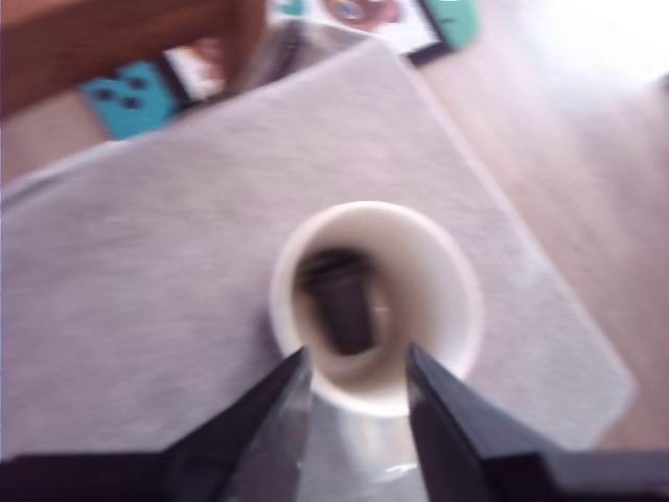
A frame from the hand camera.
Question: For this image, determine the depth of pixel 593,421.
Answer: The depth is 294 mm.

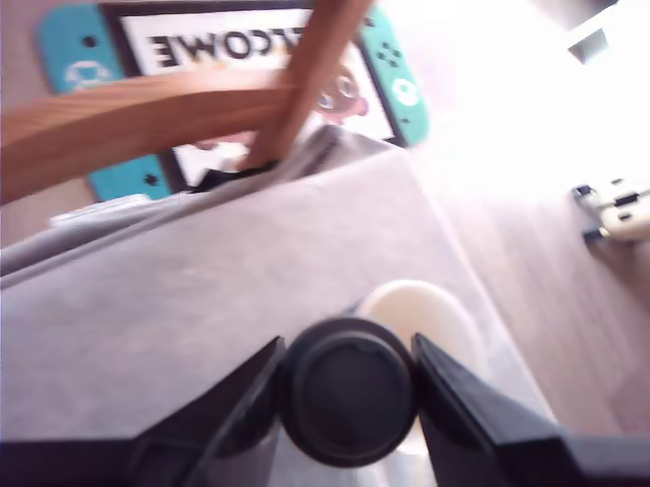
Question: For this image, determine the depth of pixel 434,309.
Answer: The depth is 257 mm.

